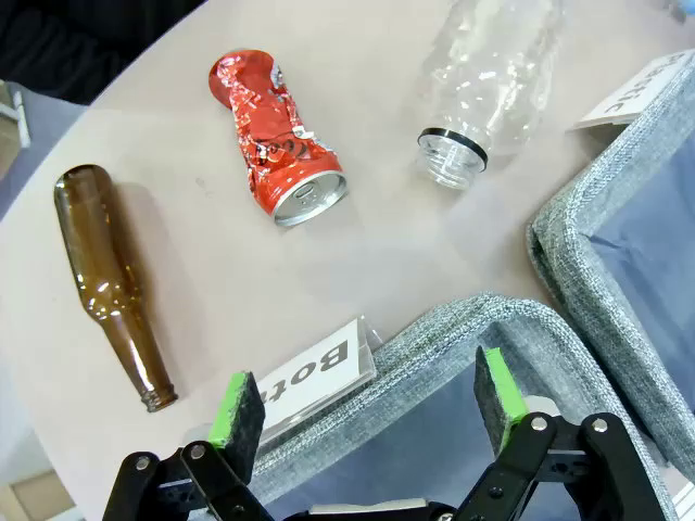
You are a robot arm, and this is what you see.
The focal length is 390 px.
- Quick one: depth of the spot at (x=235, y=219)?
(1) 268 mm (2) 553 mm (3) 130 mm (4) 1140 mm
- 1
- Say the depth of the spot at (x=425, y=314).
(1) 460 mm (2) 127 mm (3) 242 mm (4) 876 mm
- 3
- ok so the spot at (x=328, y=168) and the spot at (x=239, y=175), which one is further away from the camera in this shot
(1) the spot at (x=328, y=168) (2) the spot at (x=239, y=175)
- 2
